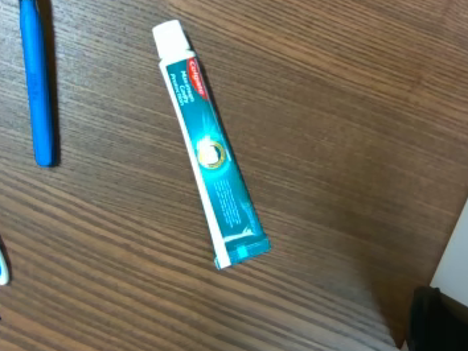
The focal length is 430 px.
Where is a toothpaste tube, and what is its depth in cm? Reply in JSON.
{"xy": [238, 238], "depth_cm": 25.2}
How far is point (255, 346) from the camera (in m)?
0.27
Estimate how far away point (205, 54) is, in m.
0.25
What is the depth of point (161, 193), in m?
0.26
